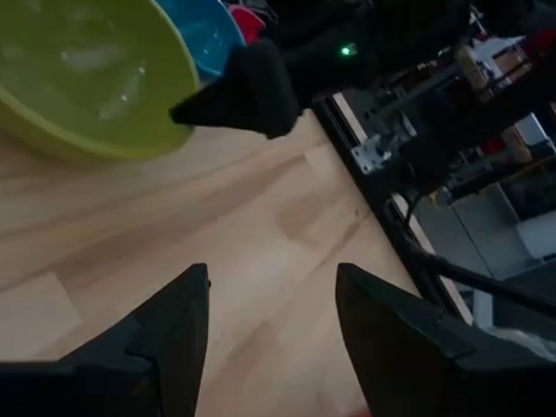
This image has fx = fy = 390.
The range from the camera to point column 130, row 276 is 29.4 centimeters.
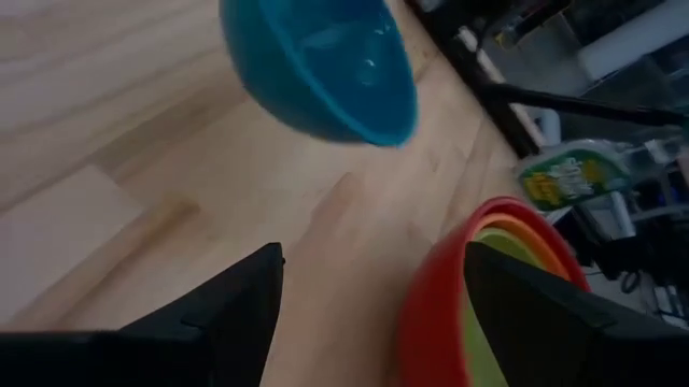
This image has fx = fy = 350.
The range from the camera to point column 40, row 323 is 17.4 centimeters.
